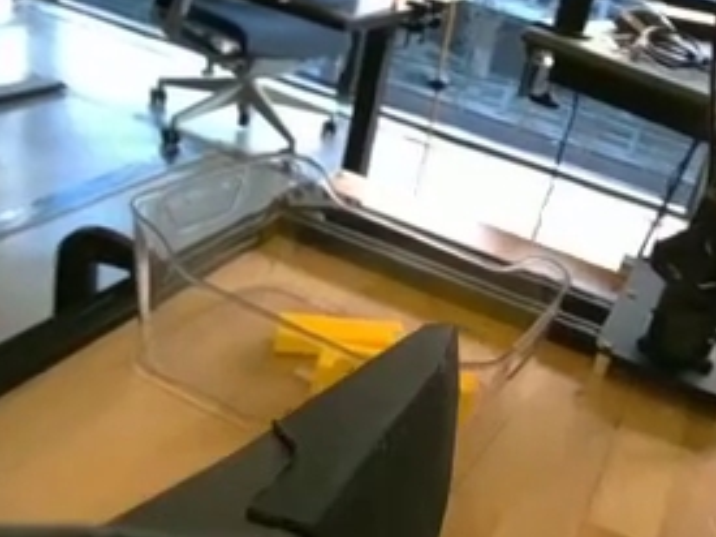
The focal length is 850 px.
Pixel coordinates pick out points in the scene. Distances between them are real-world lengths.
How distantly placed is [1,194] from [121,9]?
170.6cm

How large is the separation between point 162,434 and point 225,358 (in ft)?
0.241

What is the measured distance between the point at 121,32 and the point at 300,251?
3.625 meters

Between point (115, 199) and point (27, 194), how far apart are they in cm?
24.3

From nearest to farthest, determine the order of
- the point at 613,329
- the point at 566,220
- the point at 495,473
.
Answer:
the point at 495,473, the point at 613,329, the point at 566,220

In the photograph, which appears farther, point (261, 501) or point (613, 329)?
point (613, 329)

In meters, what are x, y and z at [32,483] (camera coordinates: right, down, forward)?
(-0.166, 0.112, 0.497)

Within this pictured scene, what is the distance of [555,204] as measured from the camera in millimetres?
3151

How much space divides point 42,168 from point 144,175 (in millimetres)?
303

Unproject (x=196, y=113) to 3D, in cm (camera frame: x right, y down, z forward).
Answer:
(-60.5, -60.8, 346.9)

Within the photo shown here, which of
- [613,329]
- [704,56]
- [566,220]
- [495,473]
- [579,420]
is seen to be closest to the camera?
[495,473]

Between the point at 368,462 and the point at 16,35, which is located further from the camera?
the point at 16,35

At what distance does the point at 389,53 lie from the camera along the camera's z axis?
2.507 metres

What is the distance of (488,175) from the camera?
10.862 feet

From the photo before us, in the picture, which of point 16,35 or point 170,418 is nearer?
point 170,418

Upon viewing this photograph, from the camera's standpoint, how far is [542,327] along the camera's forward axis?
2.096 ft

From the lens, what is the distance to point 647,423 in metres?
0.623

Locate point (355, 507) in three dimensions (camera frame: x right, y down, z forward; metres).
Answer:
(0.000, 0.020, 0.072)

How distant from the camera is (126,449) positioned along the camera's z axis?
0.529 meters

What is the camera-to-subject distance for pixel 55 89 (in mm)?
3663

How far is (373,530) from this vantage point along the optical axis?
7.6 centimetres

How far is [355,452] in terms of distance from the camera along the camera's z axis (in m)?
0.074

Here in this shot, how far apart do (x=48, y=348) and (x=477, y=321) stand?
0.322 meters
